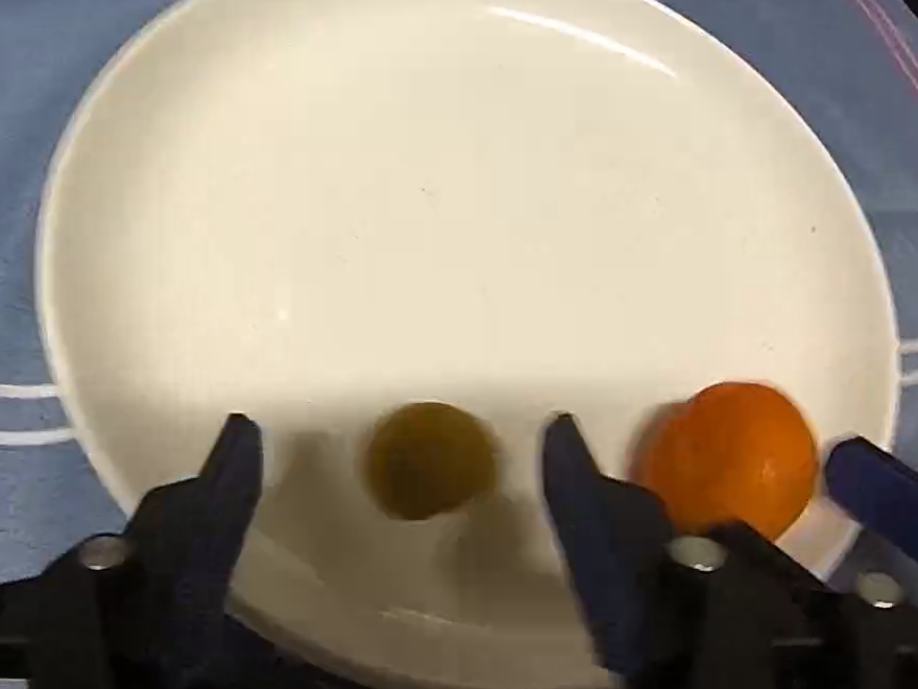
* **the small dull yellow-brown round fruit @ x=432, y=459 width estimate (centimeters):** 3.4
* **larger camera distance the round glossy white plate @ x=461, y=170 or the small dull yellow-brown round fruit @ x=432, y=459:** round glossy white plate
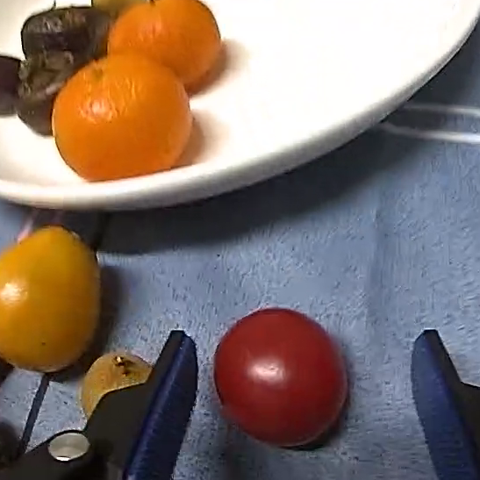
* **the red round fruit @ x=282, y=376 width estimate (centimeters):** 3.1
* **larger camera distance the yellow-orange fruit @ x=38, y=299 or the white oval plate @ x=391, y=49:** white oval plate
